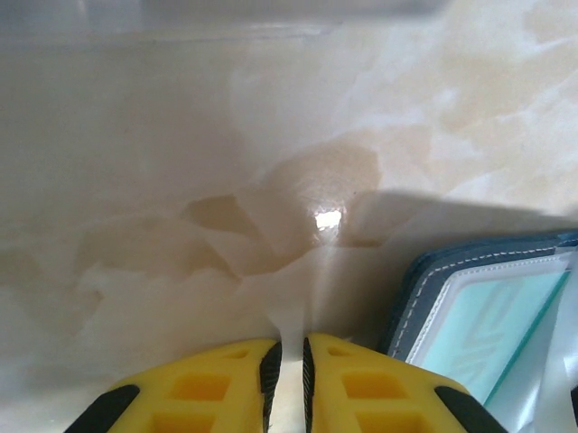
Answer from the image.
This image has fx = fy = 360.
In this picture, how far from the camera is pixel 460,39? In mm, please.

Its depth is about 67 mm.

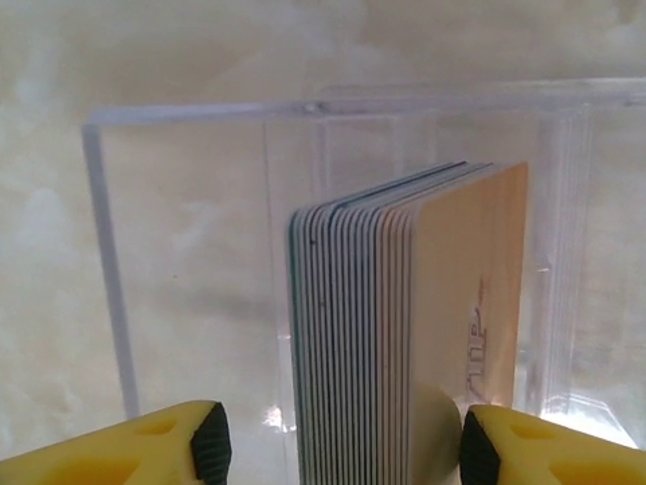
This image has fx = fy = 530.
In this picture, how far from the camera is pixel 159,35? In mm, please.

Its depth is about 136 mm.

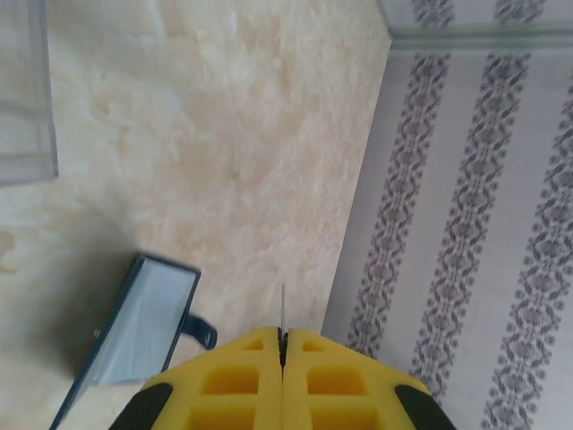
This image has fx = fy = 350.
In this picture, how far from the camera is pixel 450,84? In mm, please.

Its depth is about 681 mm.

